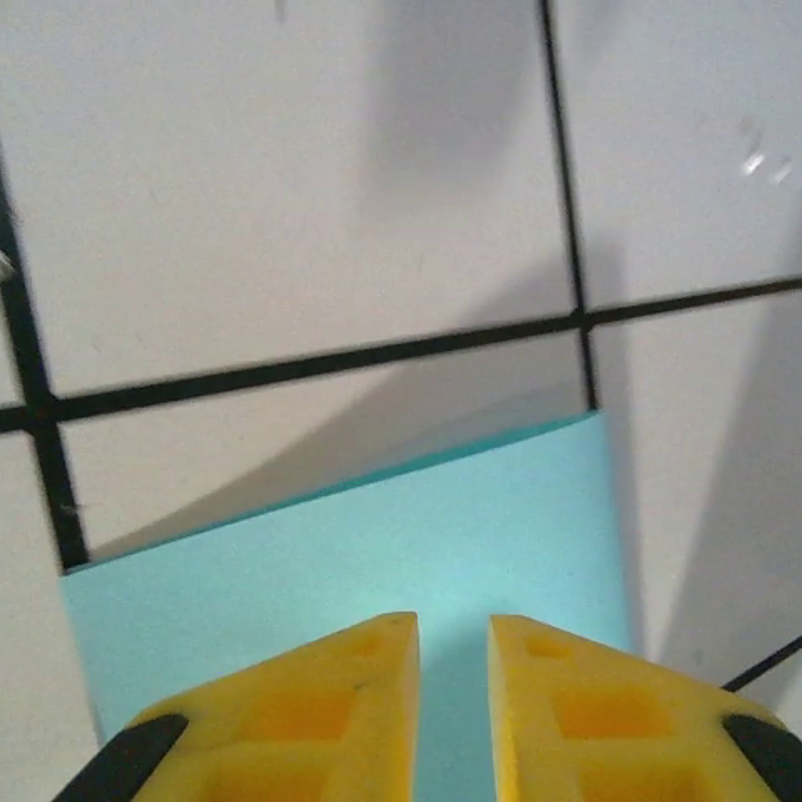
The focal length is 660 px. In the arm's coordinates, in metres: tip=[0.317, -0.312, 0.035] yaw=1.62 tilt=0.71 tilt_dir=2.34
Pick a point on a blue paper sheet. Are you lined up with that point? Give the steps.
Blue paper sheet: at (461, 535)
Going straight down, the gripper lands at: (368, 597)
Offset right in the picture ≈ 0.019 m
Offset up in the picture ≈ 0.009 m
Picture right, in the arm's axes = (cos(yaw), sin(yaw)) = (cos(1.62), sin(1.62)) = (-0.049, 0.999)
Picture up, in the arm's axes = (-sin(yaw), cos(yaw)) = (-0.999, -0.049)
Move = offset right * picture right + offset up * picture up = 0.019 * (-0.049, 0.999) + 0.009 * (-0.999, -0.049) = (-0.010, 0.019) m
New position = tip + move = (0.317, -0.312) + (-0.010, 0.019) = (0.307, -0.293) m
Length of the move = sqrt((-0.010)^2 + 0.019^2) = 0.021 m
Lined up (within 0.02 m)? 0.021 >= 0.02, so no
